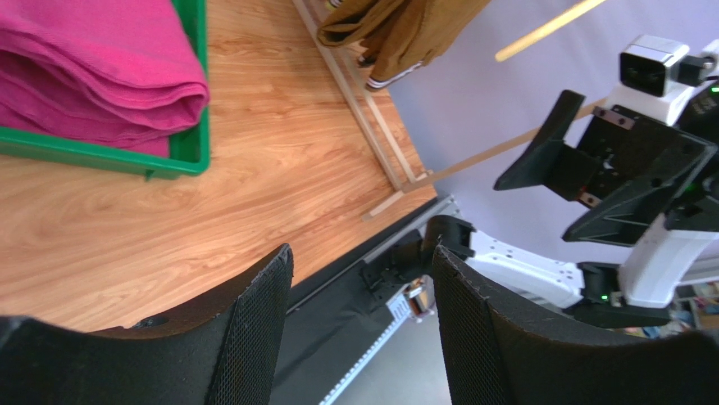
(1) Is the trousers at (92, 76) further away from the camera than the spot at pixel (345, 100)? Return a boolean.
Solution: false
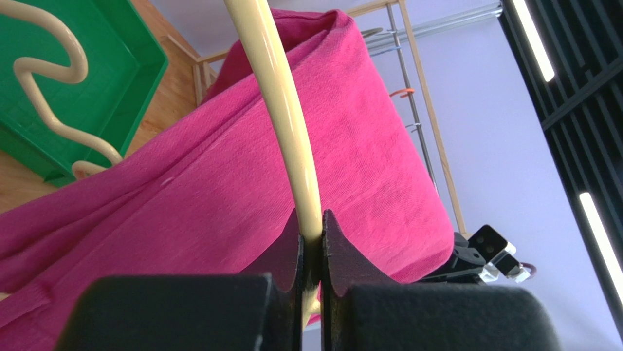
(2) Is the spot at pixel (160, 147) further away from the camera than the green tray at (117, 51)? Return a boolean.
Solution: false
